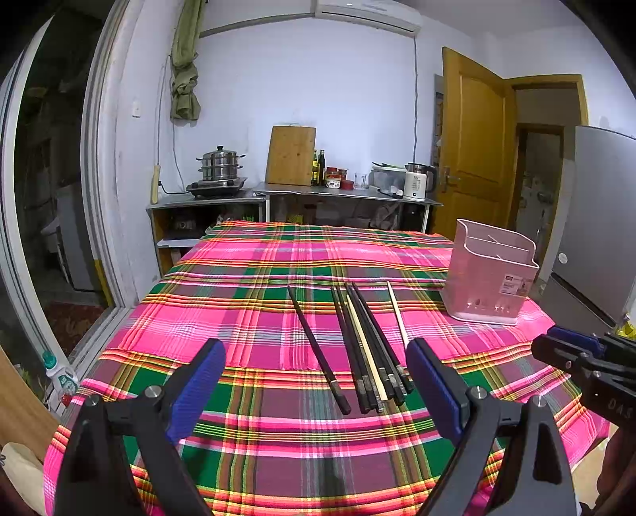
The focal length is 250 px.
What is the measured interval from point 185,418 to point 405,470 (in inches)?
7.02

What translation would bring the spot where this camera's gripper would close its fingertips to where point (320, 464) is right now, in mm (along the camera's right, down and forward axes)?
(5, 116, 19)

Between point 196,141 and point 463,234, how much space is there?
1.812 metres

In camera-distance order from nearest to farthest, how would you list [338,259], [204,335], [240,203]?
[204,335] < [338,259] < [240,203]

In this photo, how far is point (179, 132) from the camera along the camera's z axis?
4.561 ft

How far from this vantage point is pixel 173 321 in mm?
291

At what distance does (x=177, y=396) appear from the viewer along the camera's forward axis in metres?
0.064

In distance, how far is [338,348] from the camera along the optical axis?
276 mm

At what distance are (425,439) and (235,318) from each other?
0.266 meters

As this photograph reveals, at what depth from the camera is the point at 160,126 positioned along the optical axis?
108.7 cm

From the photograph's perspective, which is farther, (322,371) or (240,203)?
(240,203)

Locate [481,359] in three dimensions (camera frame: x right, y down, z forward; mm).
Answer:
(217, 112, 248)

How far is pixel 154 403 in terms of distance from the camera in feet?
0.194

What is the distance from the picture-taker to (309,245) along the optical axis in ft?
1.883

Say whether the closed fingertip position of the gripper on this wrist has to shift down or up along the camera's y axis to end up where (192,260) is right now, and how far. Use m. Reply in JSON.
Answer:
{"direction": "up", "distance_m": 0.060}

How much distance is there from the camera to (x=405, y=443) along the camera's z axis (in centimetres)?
16.4

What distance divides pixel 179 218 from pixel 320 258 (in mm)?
1277

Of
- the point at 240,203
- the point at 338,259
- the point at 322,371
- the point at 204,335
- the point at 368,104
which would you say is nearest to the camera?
the point at 322,371

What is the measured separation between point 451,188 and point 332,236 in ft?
4.326

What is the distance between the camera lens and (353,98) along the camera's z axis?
145.1 centimetres

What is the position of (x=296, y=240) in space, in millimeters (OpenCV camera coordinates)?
(-45, -81, 611)

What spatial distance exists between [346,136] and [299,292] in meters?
1.598

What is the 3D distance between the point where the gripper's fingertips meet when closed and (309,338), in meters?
0.164

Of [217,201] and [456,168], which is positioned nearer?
[217,201]

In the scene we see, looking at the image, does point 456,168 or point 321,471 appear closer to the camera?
point 321,471

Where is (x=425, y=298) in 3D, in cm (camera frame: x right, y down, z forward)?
(18.8, 4.3, 38.4)

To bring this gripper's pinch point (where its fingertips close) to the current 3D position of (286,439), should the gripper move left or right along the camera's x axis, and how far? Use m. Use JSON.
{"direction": "left", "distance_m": 0.023}
